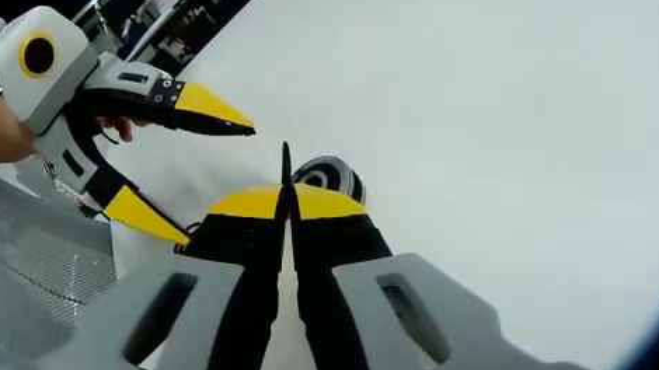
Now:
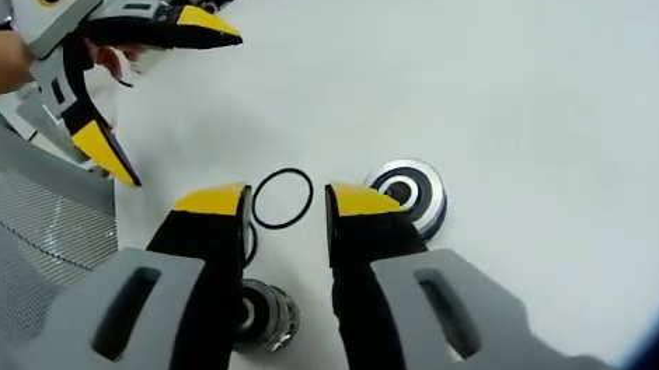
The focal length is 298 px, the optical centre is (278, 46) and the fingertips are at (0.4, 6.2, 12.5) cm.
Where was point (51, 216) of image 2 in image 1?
[59, 260]
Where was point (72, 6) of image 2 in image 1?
[64, 74]
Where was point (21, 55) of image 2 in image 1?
[18, 130]
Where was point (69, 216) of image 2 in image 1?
[77, 259]
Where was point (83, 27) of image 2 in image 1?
[79, 96]
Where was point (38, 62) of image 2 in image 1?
[38, 138]
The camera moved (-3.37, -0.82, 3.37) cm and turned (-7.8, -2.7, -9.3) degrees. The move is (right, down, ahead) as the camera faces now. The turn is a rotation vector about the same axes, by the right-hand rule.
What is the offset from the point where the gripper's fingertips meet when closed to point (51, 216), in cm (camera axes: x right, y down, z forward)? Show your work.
Match in image 1: (59, 260)
Lens distortion: too large to triangulate
Depth ≈ 19.8 cm
Right of the camera ≈ -23.0 cm
Down from the camera ≈ 17.3 cm
From the fingertips = (right, down, depth) - fingertips = (-23.0, 17.3, 19.8) - (0.4, 6.2, 12.5) = (-23.4, 11.1, 7.3) cm
Is that point where the fingertips would close? no
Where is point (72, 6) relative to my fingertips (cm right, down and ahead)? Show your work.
Match in image 1: (64, 74)
Lens distortion: too large to triangulate
Depth ≈ 18.5 cm
Right of the camera ≈ -15.6 cm
Down from the camera ≈ -3.0 cm
From the fingertips = (right, down, depth) - fingertips = (-15.6, -3.0, 18.5) - (0.4, 6.2, 12.5) = (-16.0, -9.2, 6.0) cm
Is that point where the fingertips would close? no
